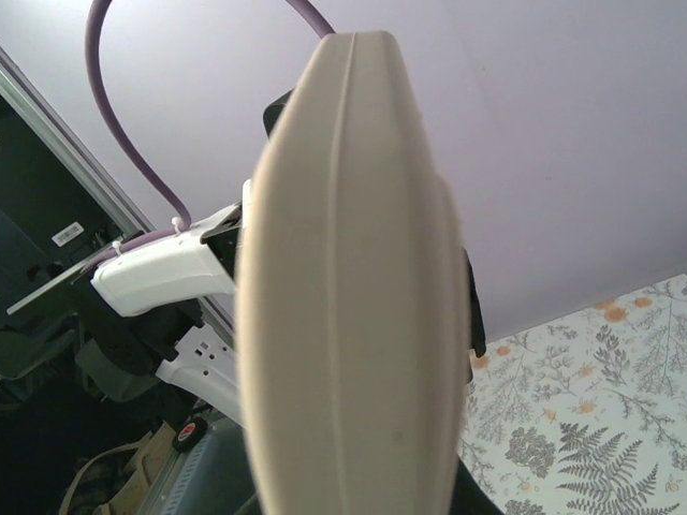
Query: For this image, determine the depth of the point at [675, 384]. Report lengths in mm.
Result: Roughly 498 mm
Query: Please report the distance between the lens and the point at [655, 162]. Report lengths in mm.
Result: Roughly 608 mm
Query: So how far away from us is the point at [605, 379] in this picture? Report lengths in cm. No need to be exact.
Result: Roughly 56 cm
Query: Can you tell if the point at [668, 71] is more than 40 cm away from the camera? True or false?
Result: True
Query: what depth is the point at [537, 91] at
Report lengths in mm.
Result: Roughly 588 mm
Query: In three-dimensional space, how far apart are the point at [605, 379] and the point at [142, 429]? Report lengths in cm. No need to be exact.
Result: Roughly 142 cm
